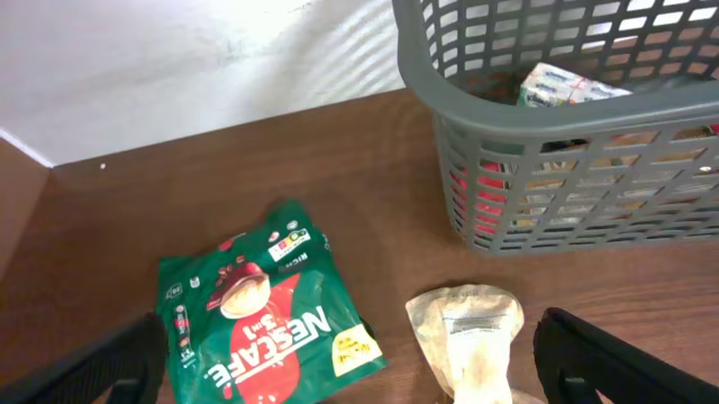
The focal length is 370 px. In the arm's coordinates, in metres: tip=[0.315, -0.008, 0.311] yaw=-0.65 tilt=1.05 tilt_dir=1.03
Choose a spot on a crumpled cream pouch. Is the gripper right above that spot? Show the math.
Crumpled cream pouch: at (472, 336)
Where the gripper would land: below the image
Offset right in the image ≈ 0.060 m
Offset up in the image ≈ 0.060 m
Image right, in the arm's axes = (cos(yaw), sin(yaw)) = (cos(-0.65), sin(-0.65)) = (0.796, -0.605)
Image up, in the arm's axes = (-sin(yaw), cos(yaw)) = (0.605, 0.796)
Move = offset right × image right + offset up × image up = 0.060 × (0.796, -0.605) + 0.060 × (0.605, 0.796) = (0.084, 0.011) m
Goal = tip + move = (0.315, -0.008) + (0.084, 0.011) = (0.399, 0.003) m
Distance to move = √(0.084² + 0.011²) = 0.085 m
Lined up (within 0.02 m)? 0.085 ≥ 0.02, so no
